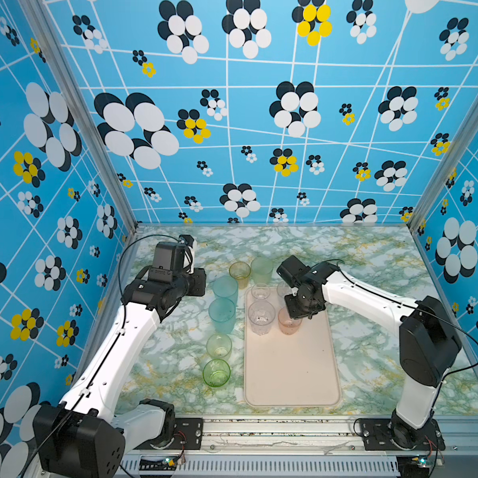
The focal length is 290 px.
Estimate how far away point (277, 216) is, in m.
1.249
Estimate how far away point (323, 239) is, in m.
1.184
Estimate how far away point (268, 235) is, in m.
1.192
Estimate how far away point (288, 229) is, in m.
1.223
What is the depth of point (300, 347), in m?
0.894
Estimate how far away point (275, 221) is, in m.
1.274
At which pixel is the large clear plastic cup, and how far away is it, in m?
(261, 316), 0.950 m
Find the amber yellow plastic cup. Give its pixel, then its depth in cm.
(240, 271), 103.4 cm
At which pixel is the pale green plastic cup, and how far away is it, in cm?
(218, 345), 89.7 cm
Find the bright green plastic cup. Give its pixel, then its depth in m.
(216, 373), 0.853 m
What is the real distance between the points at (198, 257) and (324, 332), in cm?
53.5
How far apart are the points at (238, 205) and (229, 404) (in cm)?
73.1
